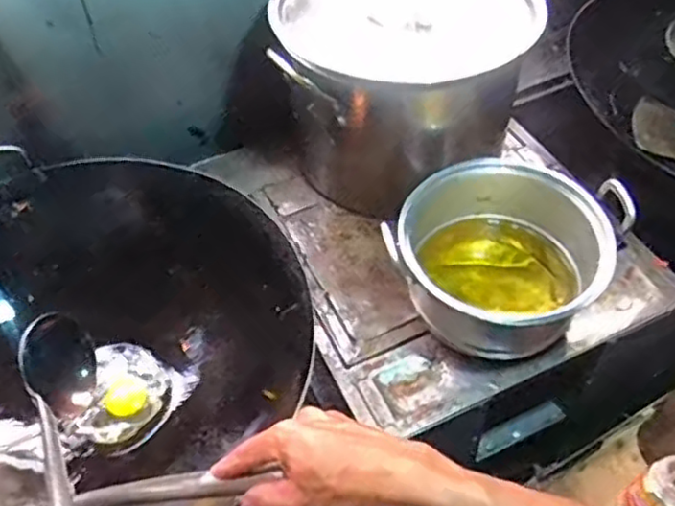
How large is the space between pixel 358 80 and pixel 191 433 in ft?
1.412

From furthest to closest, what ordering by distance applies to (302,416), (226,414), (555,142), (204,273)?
(555,142), (204,273), (226,414), (302,416)

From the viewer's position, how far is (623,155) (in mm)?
977

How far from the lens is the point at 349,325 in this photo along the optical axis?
797 mm

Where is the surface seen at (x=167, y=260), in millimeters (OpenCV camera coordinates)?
(-205, 9, 814)

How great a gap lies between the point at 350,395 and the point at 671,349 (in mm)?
466

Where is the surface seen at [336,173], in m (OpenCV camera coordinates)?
(-0.002, -0.104, 0.885)

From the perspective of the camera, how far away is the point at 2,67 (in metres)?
0.815

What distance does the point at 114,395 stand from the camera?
2.516ft

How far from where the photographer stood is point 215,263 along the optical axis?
0.798 metres

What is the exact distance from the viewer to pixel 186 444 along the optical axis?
721mm

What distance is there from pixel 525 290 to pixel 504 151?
26.2 cm

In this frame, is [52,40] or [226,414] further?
[52,40]

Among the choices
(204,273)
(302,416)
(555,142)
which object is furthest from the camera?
(555,142)

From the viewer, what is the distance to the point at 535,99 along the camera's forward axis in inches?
39.43

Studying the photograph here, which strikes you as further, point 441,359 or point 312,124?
point 312,124

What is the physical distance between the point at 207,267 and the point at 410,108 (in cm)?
30.5

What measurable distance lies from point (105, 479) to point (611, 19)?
94.3 cm

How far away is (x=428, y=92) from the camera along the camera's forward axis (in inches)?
30.43

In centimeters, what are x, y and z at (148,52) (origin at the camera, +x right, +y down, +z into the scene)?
(-24.9, -26.4, 88.7)

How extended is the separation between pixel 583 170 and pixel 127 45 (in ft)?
2.286

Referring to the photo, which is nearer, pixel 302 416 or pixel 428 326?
pixel 302 416

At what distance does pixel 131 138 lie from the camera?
3.094 ft
